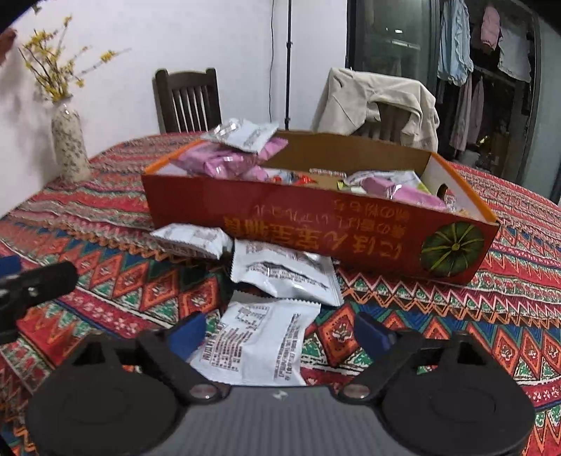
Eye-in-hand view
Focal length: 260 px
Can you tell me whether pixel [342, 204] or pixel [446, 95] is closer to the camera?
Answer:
Pixel [342, 204].
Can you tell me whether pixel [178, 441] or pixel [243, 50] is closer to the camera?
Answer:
Pixel [178, 441].
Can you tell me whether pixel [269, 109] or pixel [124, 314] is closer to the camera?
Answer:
Pixel [124, 314].
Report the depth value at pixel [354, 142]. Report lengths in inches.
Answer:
14.2 in.
